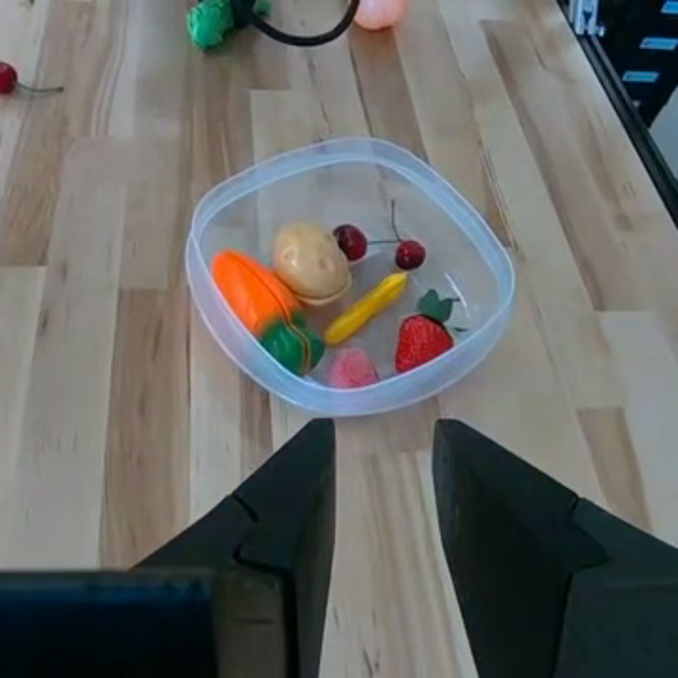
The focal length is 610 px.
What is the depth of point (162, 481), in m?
0.32
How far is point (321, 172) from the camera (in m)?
0.45
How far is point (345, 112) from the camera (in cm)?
49.5
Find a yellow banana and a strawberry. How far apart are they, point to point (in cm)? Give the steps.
Yellow banana: at (387, 290), depth ≈ 38.2 cm
Strawberry: at (424, 338), depth ≈ 35.2 cm
Gap across the image ≈ 3.6 cm
Depth gap = 38.2 - 35.2 = 3.0 cm
Total distance = √(gap across the image² + depth gap²) = √(3.6² + 3.0²) = 4.7 cm
